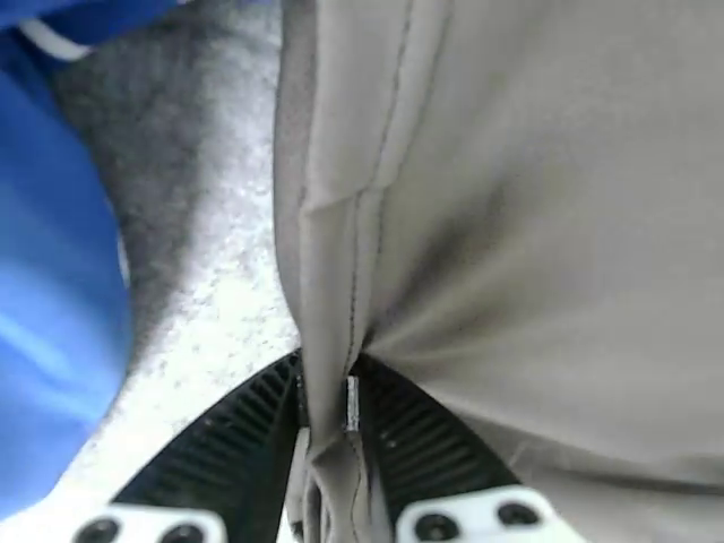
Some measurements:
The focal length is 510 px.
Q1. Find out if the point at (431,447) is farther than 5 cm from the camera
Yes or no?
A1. yes

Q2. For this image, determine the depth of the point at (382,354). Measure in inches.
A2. Roughly 4.8 in.

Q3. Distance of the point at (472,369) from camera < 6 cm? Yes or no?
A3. no

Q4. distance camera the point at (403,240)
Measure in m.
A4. Around 0.110 m.

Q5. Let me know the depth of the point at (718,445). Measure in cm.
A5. The point at (718,445) sits about 13.1 cm away.

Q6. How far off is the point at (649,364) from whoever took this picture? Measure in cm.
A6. Around 12.0 cm.

